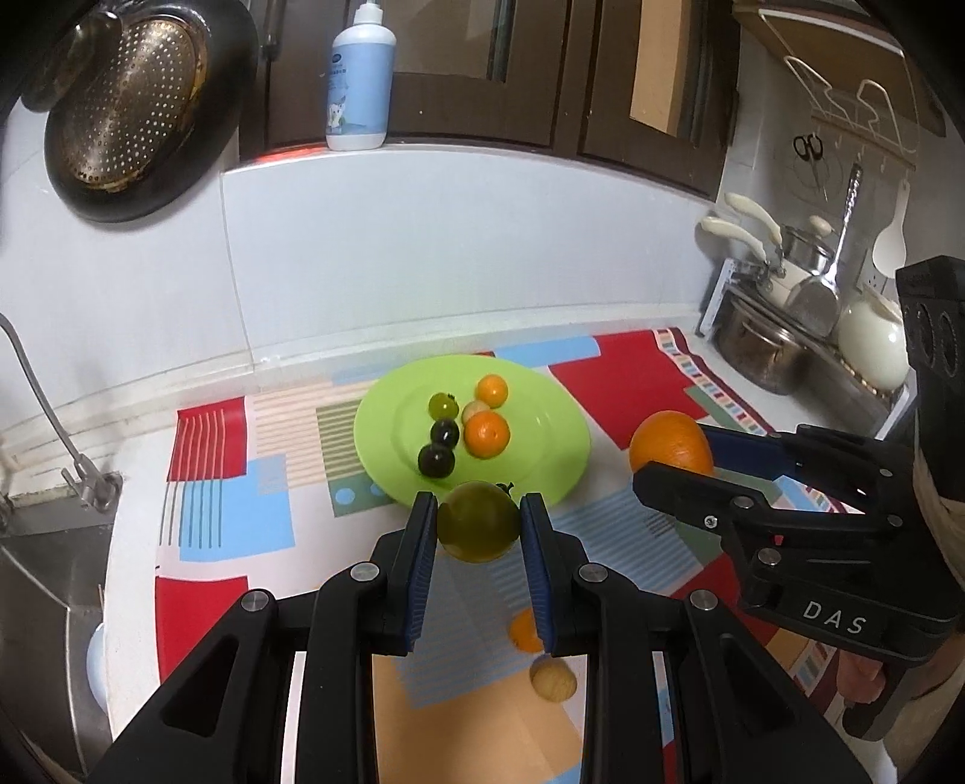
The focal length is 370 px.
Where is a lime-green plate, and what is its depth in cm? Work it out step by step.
Location: (544, 458)
Edges: (354, 430), (588, 430)
Size in the image = 588 - 354 = 234 px
True size ~ 21.7 cm
Distance from the camera = focal length * true size / size in the image = 370 * 21.7 / 234 = 34.3 cm
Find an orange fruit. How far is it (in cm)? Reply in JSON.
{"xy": [668, 436], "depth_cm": 13.2}
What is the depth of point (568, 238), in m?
0.397
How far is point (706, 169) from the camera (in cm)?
46.2
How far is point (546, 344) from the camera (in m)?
0.464
